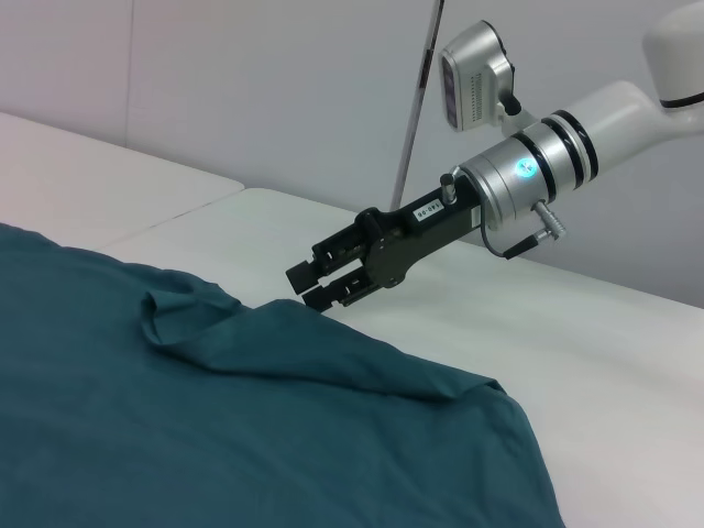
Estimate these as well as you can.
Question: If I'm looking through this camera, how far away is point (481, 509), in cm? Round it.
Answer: Roughly 36 cm.

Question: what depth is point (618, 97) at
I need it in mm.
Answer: Point (618, 97) sits about 463 mm away.

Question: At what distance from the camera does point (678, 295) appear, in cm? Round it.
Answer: Roughly 75 cm from the viewpoint.

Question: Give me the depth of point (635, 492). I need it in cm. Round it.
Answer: About 40 cm from the camera.

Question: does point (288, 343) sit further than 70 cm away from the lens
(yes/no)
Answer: No

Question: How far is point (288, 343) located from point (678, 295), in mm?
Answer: About 501 mm, straight-line.

